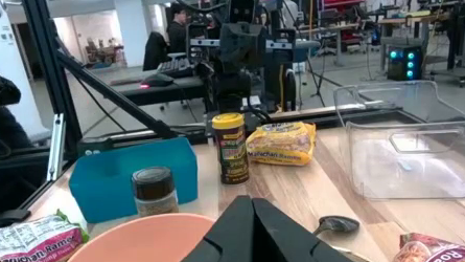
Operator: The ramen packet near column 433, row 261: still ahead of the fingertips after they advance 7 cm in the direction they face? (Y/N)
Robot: Y
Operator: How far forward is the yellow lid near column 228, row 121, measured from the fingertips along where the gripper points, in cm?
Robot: Around 40.9 cm to go.
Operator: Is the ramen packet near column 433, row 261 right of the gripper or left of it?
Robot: Confirmed: right.
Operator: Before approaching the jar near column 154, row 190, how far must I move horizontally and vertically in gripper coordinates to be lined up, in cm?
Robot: You'd move 7.9 cm left and 10.1 cm down.
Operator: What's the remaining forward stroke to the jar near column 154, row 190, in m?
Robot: About 0.218 m along the axis.
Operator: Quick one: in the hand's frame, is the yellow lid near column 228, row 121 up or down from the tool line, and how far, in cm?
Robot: Shift 8.0 cm down.
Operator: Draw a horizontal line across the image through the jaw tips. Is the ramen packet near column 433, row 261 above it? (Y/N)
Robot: N.
